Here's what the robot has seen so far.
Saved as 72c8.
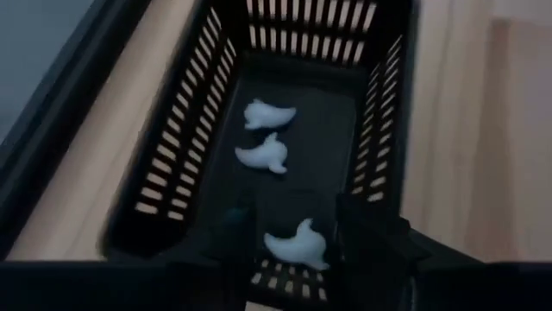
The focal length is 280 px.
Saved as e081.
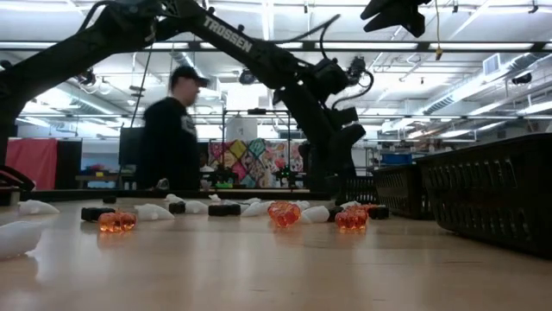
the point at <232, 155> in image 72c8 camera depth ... 17.2 cm
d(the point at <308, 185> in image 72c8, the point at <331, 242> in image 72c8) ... 3.4 cm
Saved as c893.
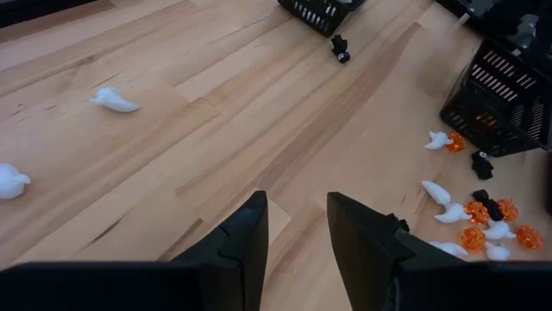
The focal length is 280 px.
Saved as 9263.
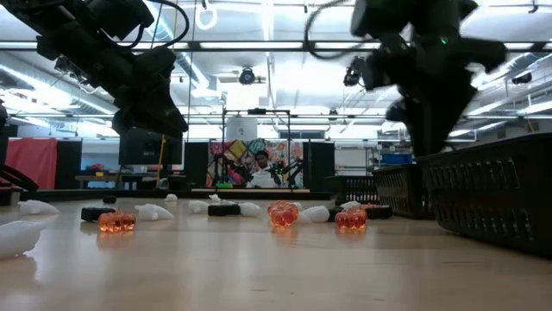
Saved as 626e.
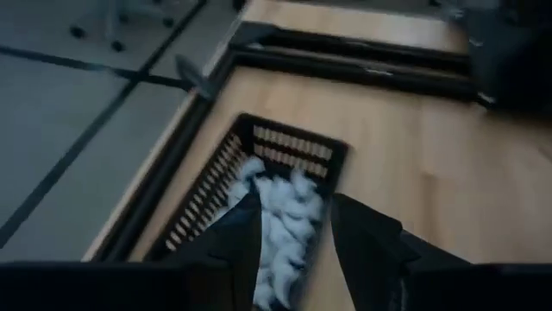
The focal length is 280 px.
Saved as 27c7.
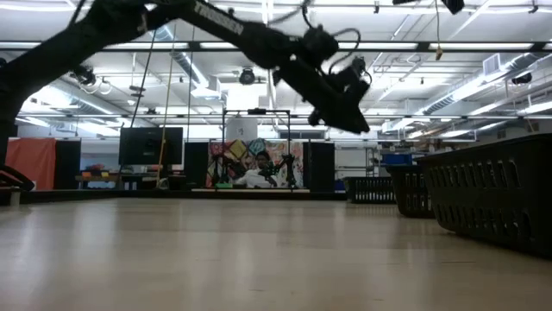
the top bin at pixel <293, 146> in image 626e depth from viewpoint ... 27.1 cm
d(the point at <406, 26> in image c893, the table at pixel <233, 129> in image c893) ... 36.0 cm
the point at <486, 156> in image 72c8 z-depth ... 16.4 cm
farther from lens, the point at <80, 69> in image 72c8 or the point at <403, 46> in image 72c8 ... the point at <80, 69> in image 72c8
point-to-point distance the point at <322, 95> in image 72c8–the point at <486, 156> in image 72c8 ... 10.5 cm
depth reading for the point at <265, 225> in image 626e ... 24.4 cm
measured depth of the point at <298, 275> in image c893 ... 21.1 cm
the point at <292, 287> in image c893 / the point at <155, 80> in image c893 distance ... 21.6 cm
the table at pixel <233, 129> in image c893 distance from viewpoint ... 25.7 cm
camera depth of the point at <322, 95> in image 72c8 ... 18.0 cm
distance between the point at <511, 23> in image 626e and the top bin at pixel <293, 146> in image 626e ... 29.7 cm
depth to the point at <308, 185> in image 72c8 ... 16.3 cm
